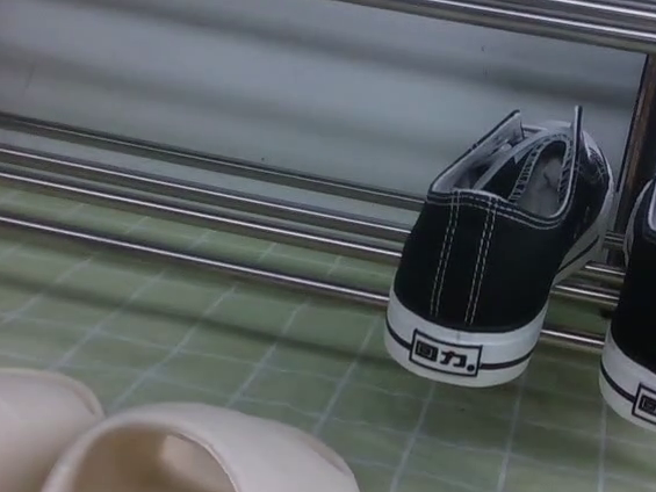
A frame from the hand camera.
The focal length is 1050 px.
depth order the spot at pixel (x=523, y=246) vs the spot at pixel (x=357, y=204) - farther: The spot at pixel (x=357, y=204)
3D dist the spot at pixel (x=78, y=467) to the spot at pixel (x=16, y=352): 24.2 centimeters
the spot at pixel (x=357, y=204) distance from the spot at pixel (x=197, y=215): 13.3 centimeters
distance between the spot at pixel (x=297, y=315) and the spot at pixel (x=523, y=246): 24.5 centimeters
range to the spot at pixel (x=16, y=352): 59.5 centimeters
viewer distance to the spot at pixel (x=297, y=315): 66.4 centimeters
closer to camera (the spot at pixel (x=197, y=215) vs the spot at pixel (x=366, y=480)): The spot at pixel (x=366, y=480)
